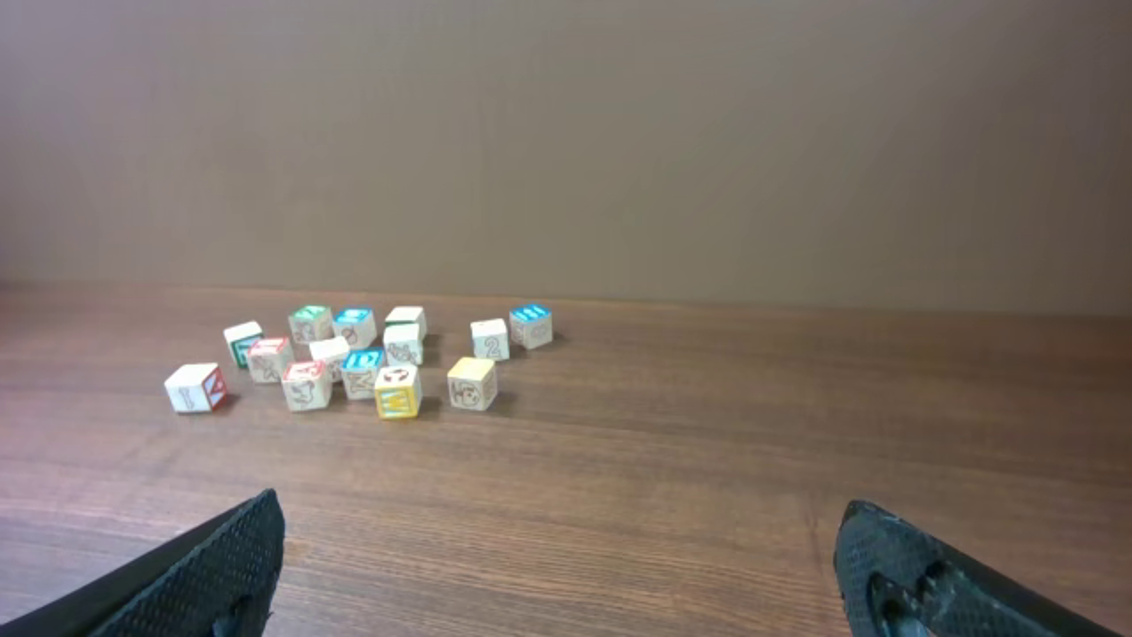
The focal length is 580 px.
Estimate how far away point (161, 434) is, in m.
0.45
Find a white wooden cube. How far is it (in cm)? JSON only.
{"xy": [308, 388], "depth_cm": 46.3}
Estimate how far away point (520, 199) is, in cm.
61.5
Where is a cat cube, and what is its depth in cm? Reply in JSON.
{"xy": [195, 386], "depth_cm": 46.2}
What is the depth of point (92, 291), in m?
0.75
